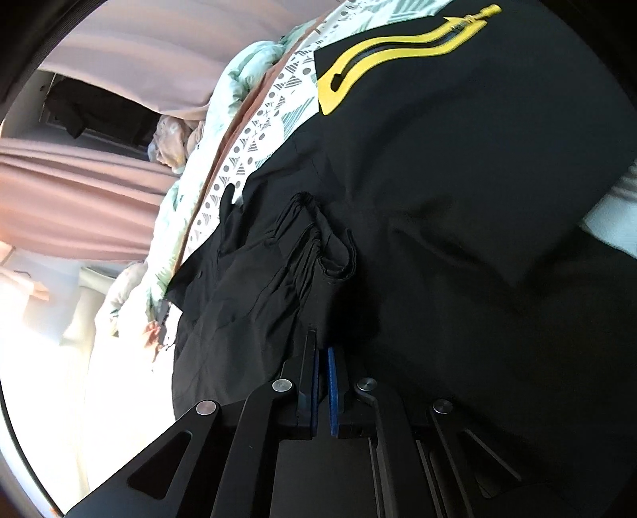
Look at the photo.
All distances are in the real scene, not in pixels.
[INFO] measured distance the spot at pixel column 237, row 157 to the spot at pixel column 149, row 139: 1301 millimetres
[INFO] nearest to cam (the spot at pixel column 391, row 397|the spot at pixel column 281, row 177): the spot at pixel column 391, row 397
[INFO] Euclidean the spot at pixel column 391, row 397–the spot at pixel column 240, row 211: 229 millimetres
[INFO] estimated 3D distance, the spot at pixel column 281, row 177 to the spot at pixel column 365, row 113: 122 millimetres
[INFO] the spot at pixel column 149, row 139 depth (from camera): 1071 millimetres
